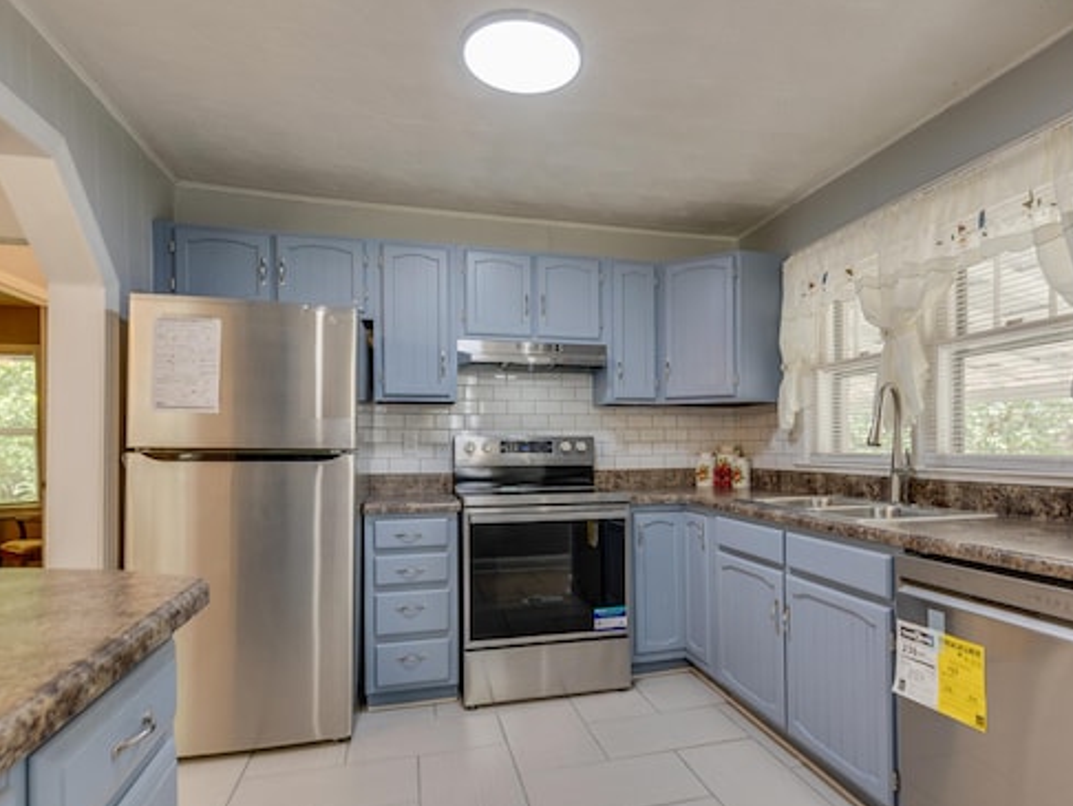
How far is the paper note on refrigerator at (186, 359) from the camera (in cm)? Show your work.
Edges: (186, 316), (186, 411)
Actual size ≈ 35.0 cm
Apparent size = 411 - 316 = 95 px
Focal length ≈ 630 px
Depth = focal length * actual size / apparent size = 630 * 35.0 / 95 = 232.1 cm
